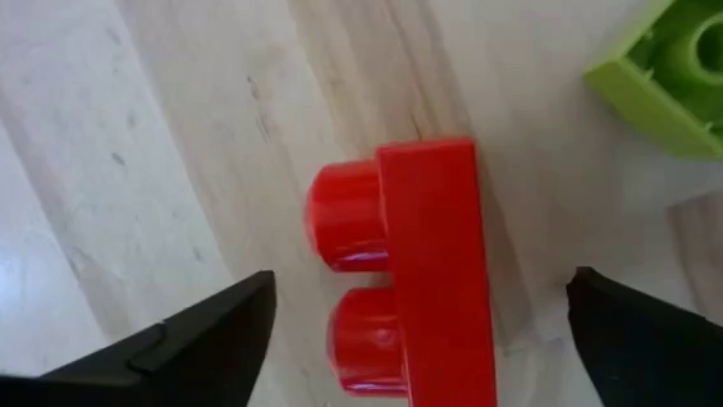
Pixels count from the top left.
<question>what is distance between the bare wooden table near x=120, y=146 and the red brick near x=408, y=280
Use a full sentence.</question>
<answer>Taking depth into account, the bare wooden table near x=120, y=146 and the red brick near x=408, y=280 are 0.093 metres apart.</answer>
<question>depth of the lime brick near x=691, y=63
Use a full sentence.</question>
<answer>The photo places the lime brick near x=691, y=63 at a depth of 0.081 metres.</answer>
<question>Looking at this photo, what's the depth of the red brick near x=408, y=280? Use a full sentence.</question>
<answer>The red brick near x=408, y=280 is at a depth of 0.081 metres.</answer>
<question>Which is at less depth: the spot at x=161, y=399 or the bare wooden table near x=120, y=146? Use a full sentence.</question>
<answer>Comparing the spot at x=161, y=399 and the bare wooden table near x=120, y=146, the smaller distance from the camera belongs to the spot at x=161, y=399.</answer>
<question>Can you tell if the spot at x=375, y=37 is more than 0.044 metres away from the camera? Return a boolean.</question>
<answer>true</answer>
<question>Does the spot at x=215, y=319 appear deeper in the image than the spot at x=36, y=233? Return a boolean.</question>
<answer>false</answer>
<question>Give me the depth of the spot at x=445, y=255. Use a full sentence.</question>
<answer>The distance from the camera to the spot at x=445, y=255 is 0.079 metres.</answer>
